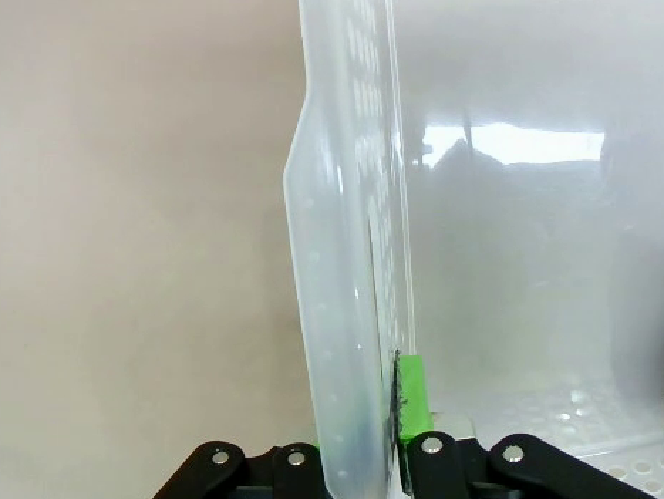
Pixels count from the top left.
estimated depth of the surface at (80,418) = 23.6 cm
the surface at (144,108) vs the surface at (326,175) farther = the surface at (144,108)
distance camera to the basket seen at (337,233) = 8.5 cm
the surface at (162,322) or the surface at (576,356) farther away = the surface at (162,322)
the surface at (128,189) or the surface at (384,431) farther away = the surface at (128,189)
